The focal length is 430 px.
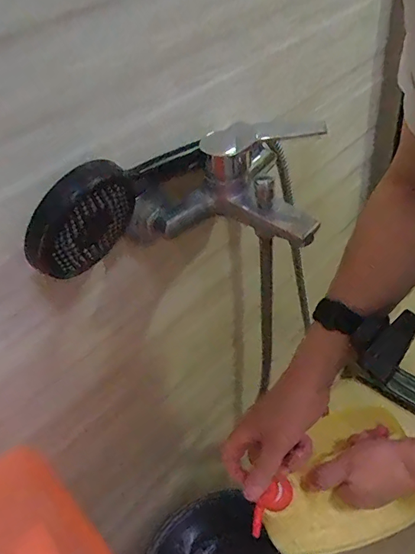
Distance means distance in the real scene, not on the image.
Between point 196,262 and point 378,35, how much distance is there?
1.457 feet

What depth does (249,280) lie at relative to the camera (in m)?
0.686

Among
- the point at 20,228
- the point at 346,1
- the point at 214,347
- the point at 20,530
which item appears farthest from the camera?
the point at 214,347

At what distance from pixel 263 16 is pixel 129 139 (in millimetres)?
209

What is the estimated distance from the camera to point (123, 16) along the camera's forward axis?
34.4cm

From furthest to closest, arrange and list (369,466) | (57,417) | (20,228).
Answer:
(57,417) > (369,466) > (20,228)

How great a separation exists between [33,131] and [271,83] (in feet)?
0.988

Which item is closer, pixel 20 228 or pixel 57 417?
pixel 20 228

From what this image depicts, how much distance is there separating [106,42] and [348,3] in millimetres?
369

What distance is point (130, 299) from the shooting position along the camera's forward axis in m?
0.492

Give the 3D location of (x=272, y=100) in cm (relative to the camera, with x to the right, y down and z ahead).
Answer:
(7.9, -21.6, 52.8)

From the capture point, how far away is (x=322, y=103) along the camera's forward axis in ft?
2.008

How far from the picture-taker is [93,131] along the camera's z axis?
36.9 centimetres

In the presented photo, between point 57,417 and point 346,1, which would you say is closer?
point 57,417

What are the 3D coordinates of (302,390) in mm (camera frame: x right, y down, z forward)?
(93, 112, 424)

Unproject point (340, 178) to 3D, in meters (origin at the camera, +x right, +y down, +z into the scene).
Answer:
(0.234, -0.174, 0.758)

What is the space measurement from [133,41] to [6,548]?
38.5 centimetres

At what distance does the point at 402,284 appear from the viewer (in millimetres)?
432

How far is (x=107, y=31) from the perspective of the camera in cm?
34.0

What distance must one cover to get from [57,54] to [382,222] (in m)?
0.320

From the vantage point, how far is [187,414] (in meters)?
0.706

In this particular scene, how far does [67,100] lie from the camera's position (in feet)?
1.127
